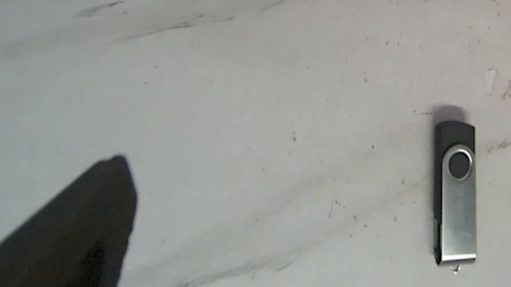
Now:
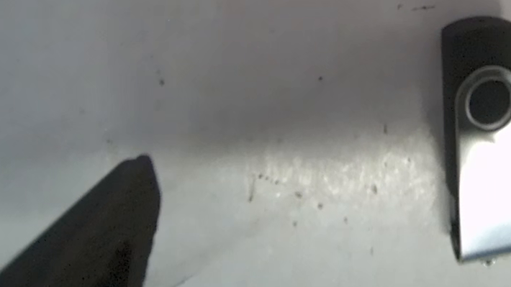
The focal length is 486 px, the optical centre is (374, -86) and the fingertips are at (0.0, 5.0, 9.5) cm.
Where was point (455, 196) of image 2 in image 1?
[439, 223]
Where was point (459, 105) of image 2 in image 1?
[443, 165]
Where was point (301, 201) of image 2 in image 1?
[355, 221]
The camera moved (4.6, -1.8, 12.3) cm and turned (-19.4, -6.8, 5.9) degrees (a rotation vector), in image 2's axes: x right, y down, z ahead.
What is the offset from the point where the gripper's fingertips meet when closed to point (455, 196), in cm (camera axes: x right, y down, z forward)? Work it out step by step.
Match in image 1: (439, 223)
Lens distortion: small, but non-square pixels can throw off triangulation
Depth by eye ≈ 11.6 cm
Right of the camera ≈ 2.0 cm
Down from the camera ≈ 6.3 cm
From the fingertips = (right, down, depth) − fingertips = (2.0, 6.3, 11.6) − (0.0, 5.0, 9.5) = (2.0, 1.3, 2.1) cm
If I closed now, would that point be between the fingertips? no
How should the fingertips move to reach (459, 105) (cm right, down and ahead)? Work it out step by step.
Match in image 1: (443, 165)
Lens distortion: small, but non-square pixels can throw off triangulation
Depth by eye ≈ 11.2 cm
Right of the camera ≈ 2.0 cm
Down from the camera ≈ 4.1 cm
From the fingertips = (right, down, depth) − fingertips = (2.0, 4.1, 11.2) − (0.0, 5.0, 9.5) = (2.0, -0.9, 1.7) cm
If I closed now, would that point be between the fingertips? no
